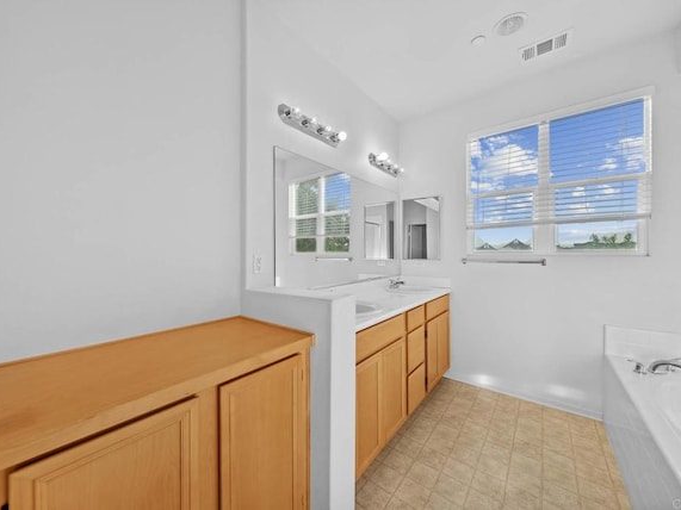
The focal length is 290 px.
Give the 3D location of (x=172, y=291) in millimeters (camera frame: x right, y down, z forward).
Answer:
(-794, 172, 1342)

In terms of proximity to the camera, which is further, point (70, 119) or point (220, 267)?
point (220, 267)

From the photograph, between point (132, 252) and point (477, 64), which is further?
point (477, 64)

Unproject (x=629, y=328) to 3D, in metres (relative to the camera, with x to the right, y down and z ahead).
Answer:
(2.06, 0.53, 2.07)

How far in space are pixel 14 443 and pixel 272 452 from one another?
0.74 meters

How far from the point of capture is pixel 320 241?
2110 mm

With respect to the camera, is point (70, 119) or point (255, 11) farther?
point (255, 11)

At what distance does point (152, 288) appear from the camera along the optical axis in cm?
128

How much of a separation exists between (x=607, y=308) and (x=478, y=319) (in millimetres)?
905

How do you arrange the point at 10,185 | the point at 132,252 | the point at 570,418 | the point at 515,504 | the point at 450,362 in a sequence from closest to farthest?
the point at 10,185 < the point at 132,252 < the point at 515,504 < the point at 570,418 < the point at 450,362

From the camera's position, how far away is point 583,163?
225 cm

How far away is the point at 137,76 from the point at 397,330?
189 centimetres

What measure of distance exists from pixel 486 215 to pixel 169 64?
2.61 metres

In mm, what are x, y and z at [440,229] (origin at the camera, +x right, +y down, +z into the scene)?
(1015, -258, 2907)

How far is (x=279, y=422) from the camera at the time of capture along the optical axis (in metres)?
1.10

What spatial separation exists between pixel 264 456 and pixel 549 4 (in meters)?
2.75

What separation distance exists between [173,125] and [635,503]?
2.84 meters

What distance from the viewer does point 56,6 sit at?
1.02 m

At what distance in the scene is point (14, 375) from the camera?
33.7 inches

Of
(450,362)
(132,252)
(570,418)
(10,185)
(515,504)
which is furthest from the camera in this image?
(450,362)

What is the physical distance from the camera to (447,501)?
1.48 meters

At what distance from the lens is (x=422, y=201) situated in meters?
3.03

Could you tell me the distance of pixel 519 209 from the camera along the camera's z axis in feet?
8.30
